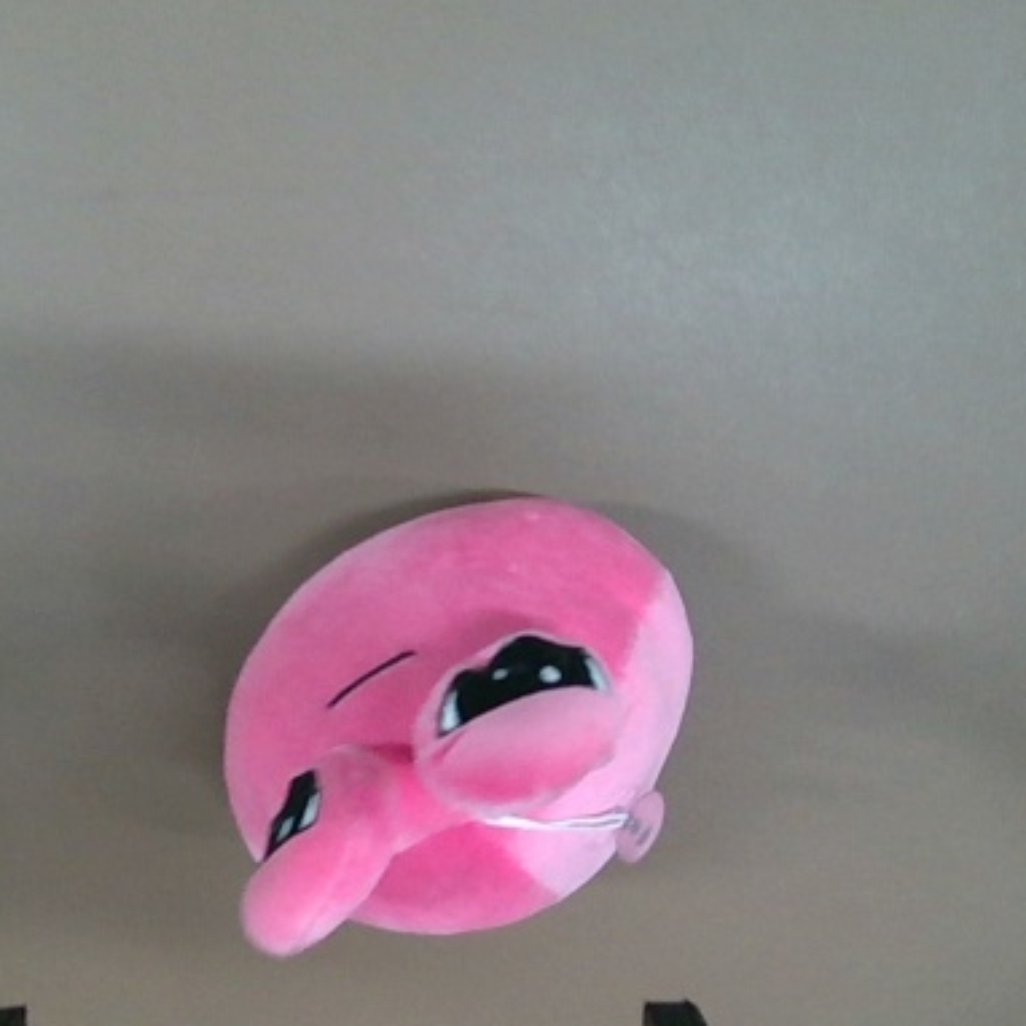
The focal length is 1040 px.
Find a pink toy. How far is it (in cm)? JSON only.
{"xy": [457, 710], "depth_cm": 29.0}
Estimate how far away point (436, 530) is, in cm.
37.9
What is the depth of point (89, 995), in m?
0.54
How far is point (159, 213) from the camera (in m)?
0.42
